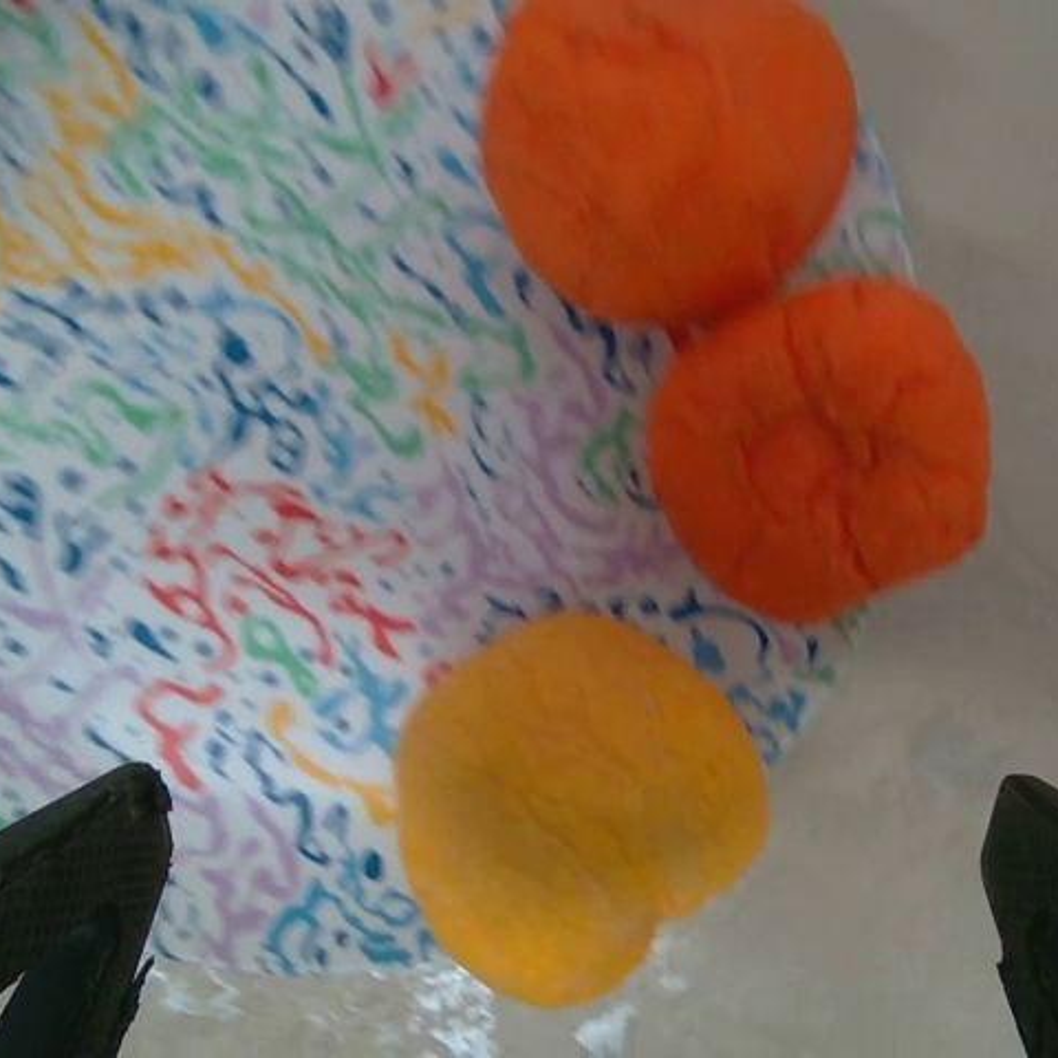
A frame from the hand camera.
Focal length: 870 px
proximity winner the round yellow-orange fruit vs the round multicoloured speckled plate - The round yellow-orange fruit.
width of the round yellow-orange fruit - 6 centimeters.
